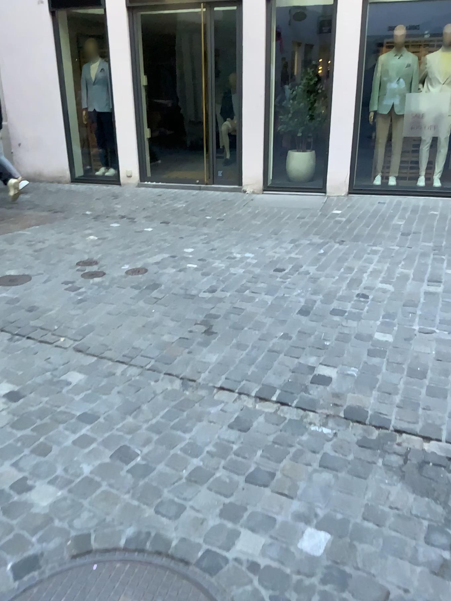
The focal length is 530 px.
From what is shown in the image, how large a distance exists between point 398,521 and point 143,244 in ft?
11.4

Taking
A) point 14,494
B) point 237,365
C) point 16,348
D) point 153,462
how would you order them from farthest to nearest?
point 16,348, point 237,365, point 153,462, point 14,494

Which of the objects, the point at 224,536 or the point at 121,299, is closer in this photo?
the point at 224,536

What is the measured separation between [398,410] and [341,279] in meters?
1.68

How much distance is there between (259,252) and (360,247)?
3.04 feet

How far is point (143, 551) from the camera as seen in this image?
1599mm

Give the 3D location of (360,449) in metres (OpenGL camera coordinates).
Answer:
(0.53, -0.58, -2.06)

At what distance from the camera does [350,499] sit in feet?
5.91

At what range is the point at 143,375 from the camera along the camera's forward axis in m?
2.65

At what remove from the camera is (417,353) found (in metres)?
2.80

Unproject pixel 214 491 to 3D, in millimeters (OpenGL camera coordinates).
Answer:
(-37, -667, -1839)

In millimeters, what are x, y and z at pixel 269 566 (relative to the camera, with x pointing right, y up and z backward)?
(128, -775, -1542)

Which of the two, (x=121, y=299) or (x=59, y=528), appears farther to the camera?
(x=121, y=299)

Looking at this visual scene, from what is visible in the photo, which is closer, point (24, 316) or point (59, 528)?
point (59, 528)

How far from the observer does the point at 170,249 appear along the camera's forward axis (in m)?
4.56

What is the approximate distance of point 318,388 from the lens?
2.52 metres

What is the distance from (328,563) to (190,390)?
3.69 ft

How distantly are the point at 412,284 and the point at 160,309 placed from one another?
180 centimetres

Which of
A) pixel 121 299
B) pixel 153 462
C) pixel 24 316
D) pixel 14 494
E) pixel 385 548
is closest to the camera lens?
pixel 385 548

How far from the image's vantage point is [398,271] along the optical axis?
402 centimetres

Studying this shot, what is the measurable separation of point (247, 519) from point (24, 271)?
2.98m

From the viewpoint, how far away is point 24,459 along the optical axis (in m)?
2.01

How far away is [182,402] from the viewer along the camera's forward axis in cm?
241
